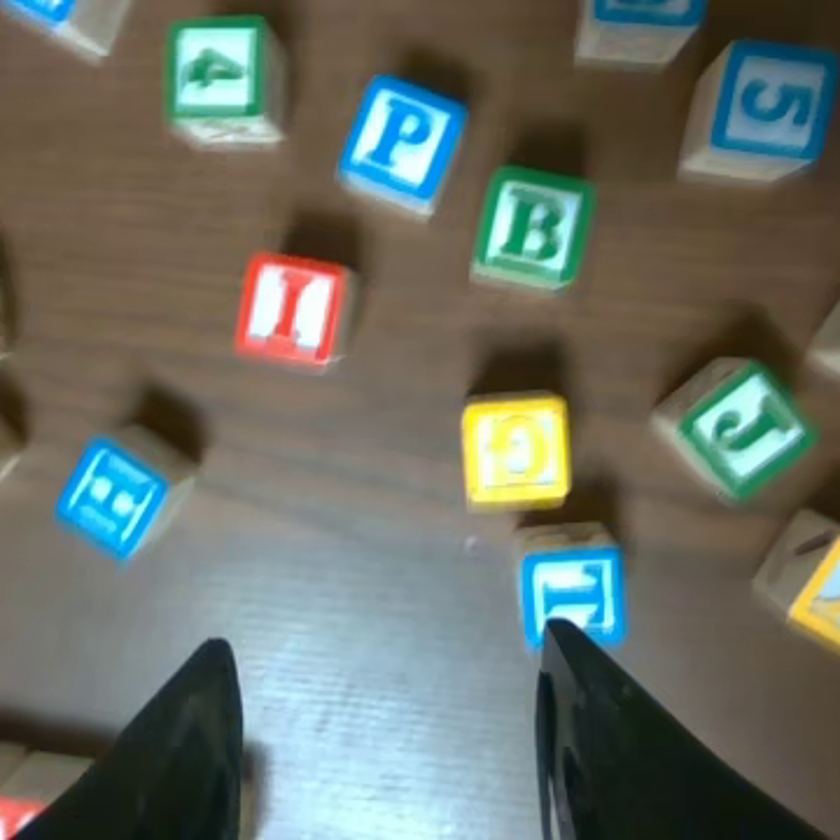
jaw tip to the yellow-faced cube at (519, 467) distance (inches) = 6
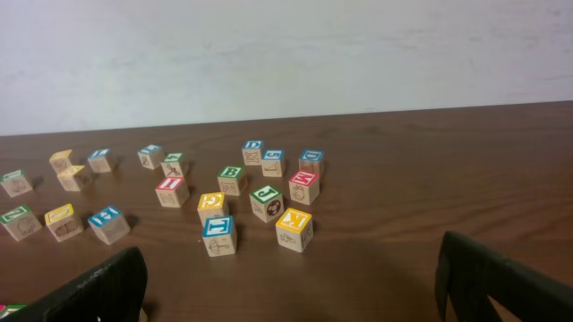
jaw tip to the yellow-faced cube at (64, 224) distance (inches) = 15
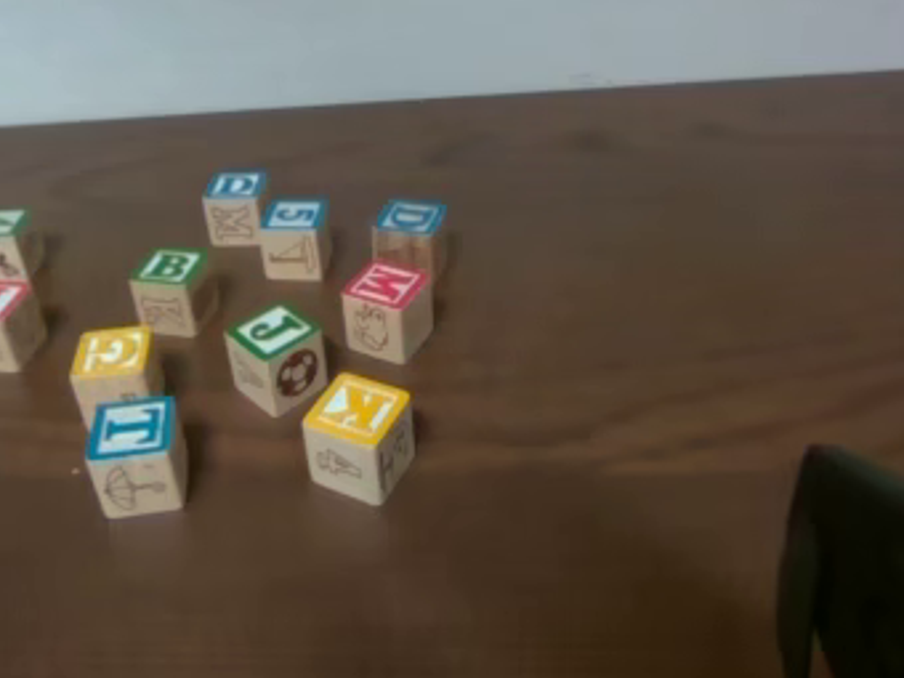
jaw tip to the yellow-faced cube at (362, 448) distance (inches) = 8
